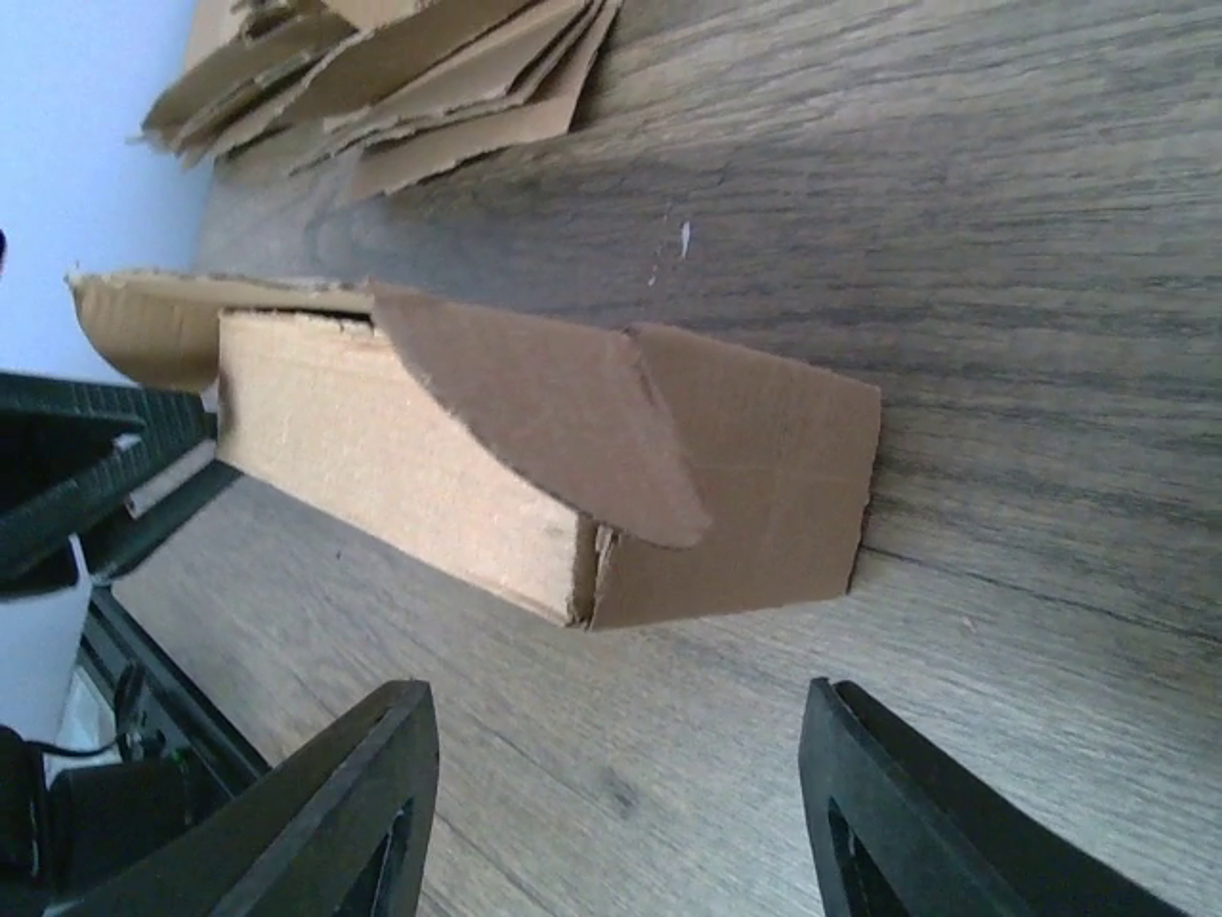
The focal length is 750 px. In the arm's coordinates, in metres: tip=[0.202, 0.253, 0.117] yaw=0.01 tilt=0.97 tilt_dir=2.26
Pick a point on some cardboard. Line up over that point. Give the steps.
Cardboard: at (430, 153)
Where the gripper would land: (929, 698)
Error right in the image ≈ -0.169 m
Error up in the image ≈ 0.211 m
Image right, in the arm's axes = (cos(yaw), sin(yaw)) = (cos(0.01), sin(0.01)) = (1.000, 0.010)
Image up, in the arm's axes = (-sin(yaw), cos(yaw)) = (-0.010, 1.000)
Move = error right × image right + error up × image up = -0.169 × (1.000, 0.010) + 0.211 × (-0.010, 1.000) = (-0.171, 0.209) m
New position = tip + move = (0.202, 0.253) + (-0.171, 0.209) = (0.031, 0.462) m
Length of the move = √((-0.171)² + 0.209²) = 0.270 m
Already lined up (within 0.02 m)? 0.270 ≥ 0.02, so no
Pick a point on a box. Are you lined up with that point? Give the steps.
Box: at (358, 381)
Where the gripper would land: (929, 698)
Error right in the image ≈ -0.081 m
Error up in the image ≈ 0.069 m
Image right, in the arm's axes = (cos(yaw), sin(yaw)) = (cos(0.01), sin(0.01)) = (1.000, 0.010)
Image up, in the arm's axes = (-sin(yaw), cos(yaw)) = (-0.010, 1.000)
Move = error right × image right + error up × image up = -0.081 × (1.000, 0.010) + 0.069 × (-0.010, 1.000) = (-0.082, 0.068) m
New position = tip + move = (0.202, 0.253) + (-0.082, 0.068) = (0.120, 0.321) m
Length of the move = √((-0.082)² + 0.068²) = 0.107 m
Lined up (within 0.02 m)? 0.107 ≥ 0.02, so no
